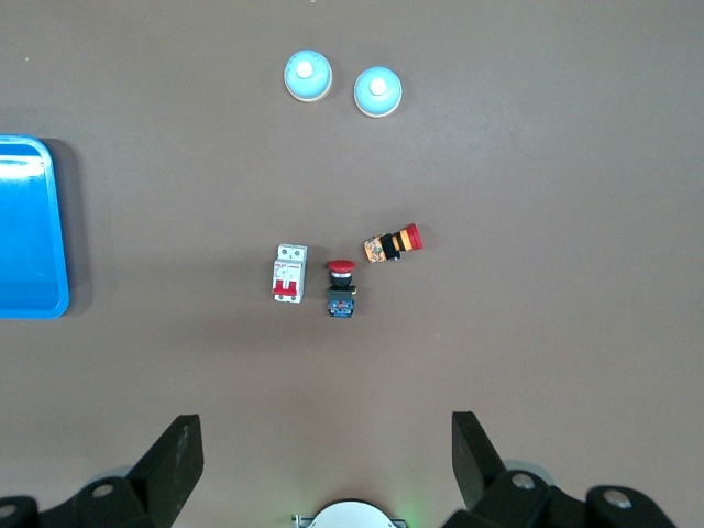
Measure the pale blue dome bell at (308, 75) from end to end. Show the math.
Real size: about 6.2 cm
Edge pixels: (308, 50), (308, 101)
Size in pixels = 101 - 50 = 51 px
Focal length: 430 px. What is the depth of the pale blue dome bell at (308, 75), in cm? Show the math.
Depth = focal length * real size / size in pixels = 430 * 6.2 / 51 = 52.3 cm
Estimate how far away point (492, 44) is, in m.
0.56
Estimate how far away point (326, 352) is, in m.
0.65
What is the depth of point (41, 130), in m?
0.60
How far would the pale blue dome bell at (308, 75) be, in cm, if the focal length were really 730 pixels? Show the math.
Depth = focal length * real size / size in pixels = 730 * 6.2 / 51 = 88.7 cm
